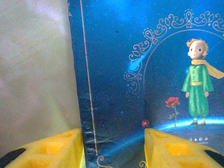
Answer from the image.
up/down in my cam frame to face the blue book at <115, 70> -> up
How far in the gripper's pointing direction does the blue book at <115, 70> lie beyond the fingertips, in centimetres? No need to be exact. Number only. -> 1
